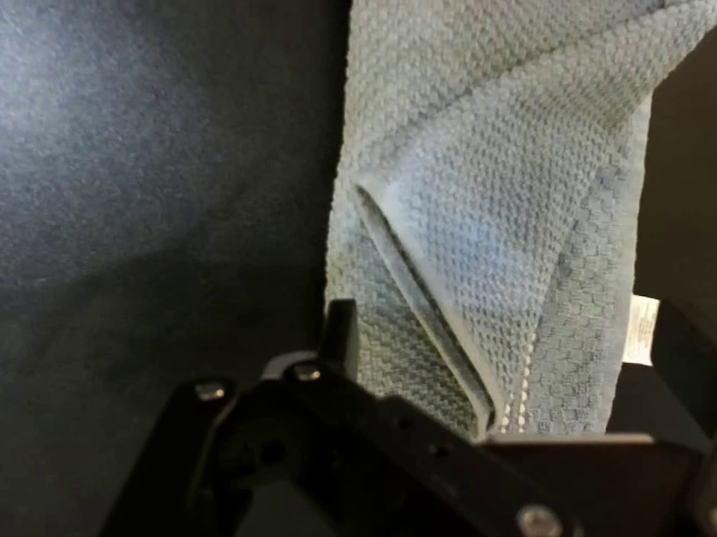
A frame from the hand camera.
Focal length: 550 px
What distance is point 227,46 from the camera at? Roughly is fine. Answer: 8 in
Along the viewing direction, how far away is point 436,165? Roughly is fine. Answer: 7 in
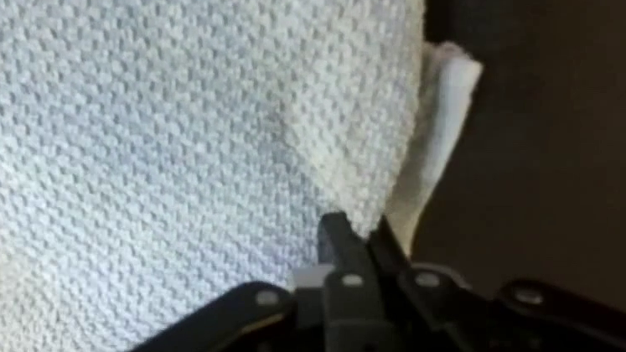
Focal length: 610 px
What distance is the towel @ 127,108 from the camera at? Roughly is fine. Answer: 6 in
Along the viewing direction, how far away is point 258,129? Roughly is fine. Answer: 7 in
